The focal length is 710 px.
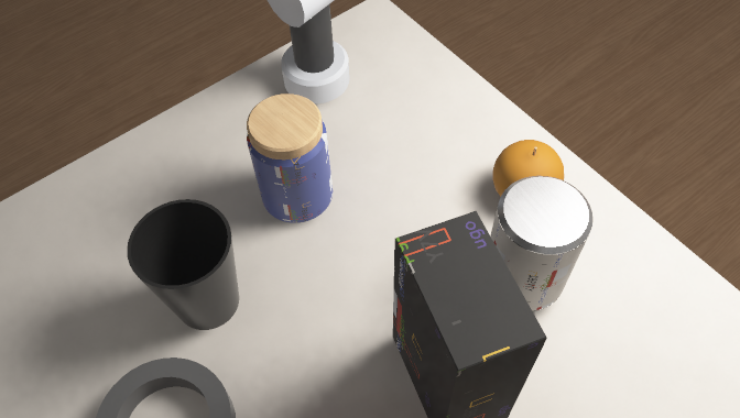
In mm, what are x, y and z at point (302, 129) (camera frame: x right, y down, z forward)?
(-58, -68, 601)

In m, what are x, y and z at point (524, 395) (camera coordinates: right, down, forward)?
(0.129, 0.156, 0.587)

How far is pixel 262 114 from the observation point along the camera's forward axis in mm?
611

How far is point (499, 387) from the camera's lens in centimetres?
48.9

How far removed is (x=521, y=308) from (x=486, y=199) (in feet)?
0.856

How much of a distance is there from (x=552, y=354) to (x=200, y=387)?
298 mm

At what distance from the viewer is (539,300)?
0.608 metres

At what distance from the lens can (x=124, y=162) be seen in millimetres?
731

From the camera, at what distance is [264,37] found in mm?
2010

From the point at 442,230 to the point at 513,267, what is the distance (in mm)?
121

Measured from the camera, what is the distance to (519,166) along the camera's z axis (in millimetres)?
647

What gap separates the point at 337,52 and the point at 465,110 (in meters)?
0.151

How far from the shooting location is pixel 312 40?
2.325 feet

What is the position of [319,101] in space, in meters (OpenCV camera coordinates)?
(-0.054, -0.115, 0.762)

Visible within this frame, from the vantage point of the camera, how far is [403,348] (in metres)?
0.583

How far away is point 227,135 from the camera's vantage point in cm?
74.8

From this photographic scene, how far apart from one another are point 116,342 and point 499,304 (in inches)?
14.05
